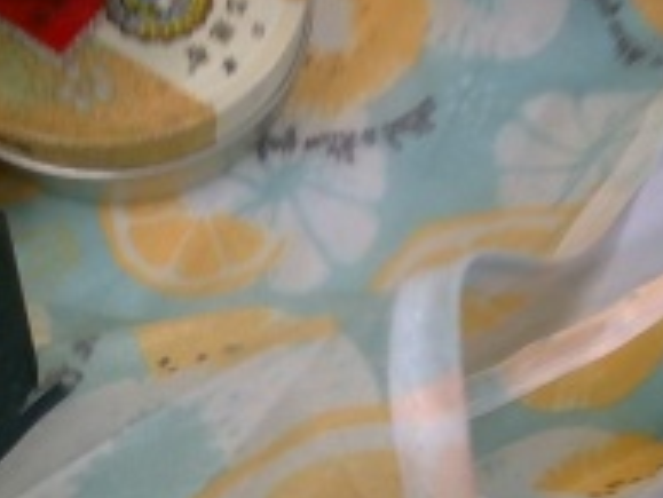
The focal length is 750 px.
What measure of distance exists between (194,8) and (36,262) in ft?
0.168

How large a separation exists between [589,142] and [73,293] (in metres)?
0.104

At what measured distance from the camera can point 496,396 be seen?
0.433 feet

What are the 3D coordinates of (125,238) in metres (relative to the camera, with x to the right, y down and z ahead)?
(-0.037, -0.002, 0.135)

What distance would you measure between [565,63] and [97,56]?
93mm

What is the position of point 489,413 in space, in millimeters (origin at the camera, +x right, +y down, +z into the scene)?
(28, 30, 131)

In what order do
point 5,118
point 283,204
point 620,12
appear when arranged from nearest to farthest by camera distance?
point 5,118 < point 283,204 < point 620,12

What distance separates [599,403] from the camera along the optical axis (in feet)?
0.437

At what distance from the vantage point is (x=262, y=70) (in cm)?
12.5

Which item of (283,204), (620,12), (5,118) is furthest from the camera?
(620,12)

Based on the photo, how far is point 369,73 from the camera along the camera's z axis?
5.99 inches

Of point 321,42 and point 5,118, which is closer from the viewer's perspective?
point 5,118

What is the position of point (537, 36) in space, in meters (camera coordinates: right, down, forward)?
(0.043, -0.044, 0.160)

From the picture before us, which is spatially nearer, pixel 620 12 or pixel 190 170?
pixel 190 170

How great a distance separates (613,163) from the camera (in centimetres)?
15.1

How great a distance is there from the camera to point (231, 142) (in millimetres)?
131

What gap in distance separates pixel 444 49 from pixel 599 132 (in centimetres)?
3.6

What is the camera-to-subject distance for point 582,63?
158 millimetres

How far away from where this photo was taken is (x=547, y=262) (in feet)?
0.463

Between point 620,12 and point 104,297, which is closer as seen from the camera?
point 104,297

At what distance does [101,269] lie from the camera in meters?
0.132

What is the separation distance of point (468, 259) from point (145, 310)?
5.9 cm
